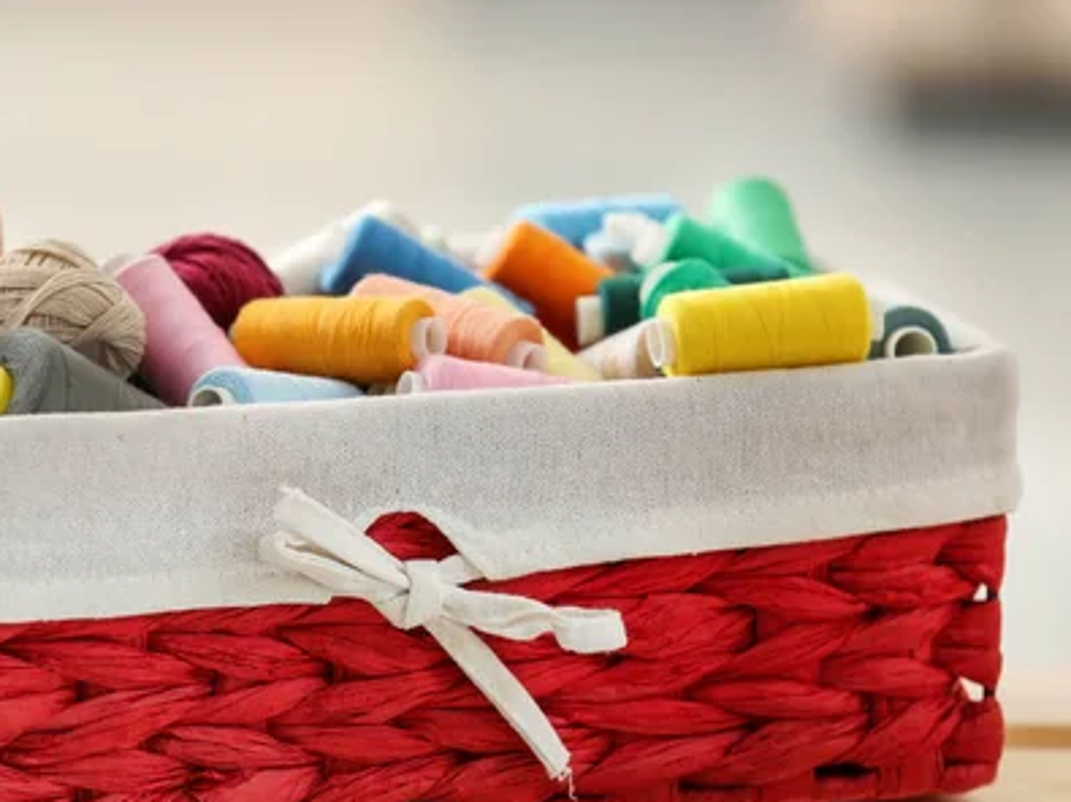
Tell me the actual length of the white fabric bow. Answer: 0.086m
